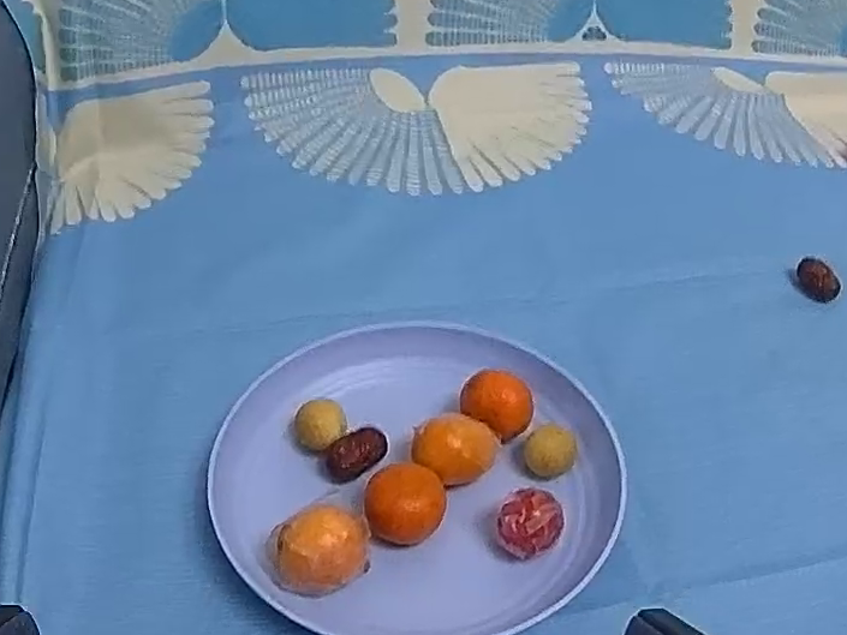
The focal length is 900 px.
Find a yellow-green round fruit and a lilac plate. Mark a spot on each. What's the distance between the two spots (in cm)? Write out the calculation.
Yellow-green round fruit: pixel (547, 450), depth ≈ 42.8 cm
Lilac plate: pixel (454, 592), depth ≈ 39.6 cm
Gap across the image ≈ 7.9 cm
Depth gap = 42.8 - 39.6 = 3.2 cm
Straight-line distance = √(gap across the image² + depth gap²) = √(7.9² + 3.2²) = 8.5 cm
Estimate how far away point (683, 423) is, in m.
0.458
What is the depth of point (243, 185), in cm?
63.1
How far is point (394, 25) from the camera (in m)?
0.671
